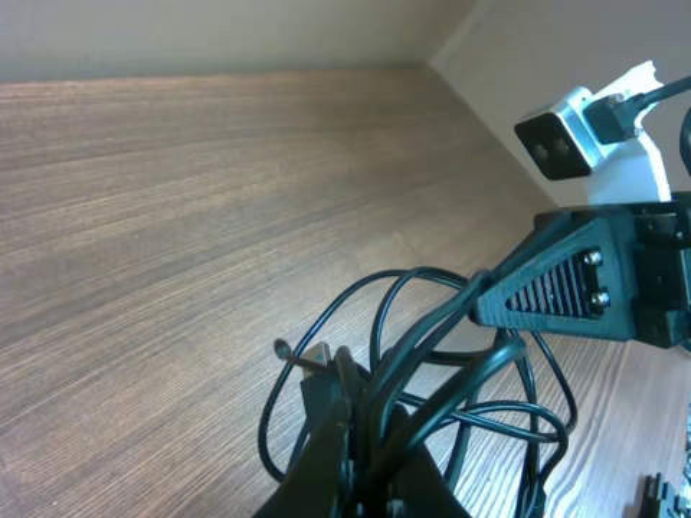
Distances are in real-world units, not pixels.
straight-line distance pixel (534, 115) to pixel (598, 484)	0.480 meters
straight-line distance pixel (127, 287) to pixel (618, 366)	0.686 meters
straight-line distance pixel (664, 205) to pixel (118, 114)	0.468 meters
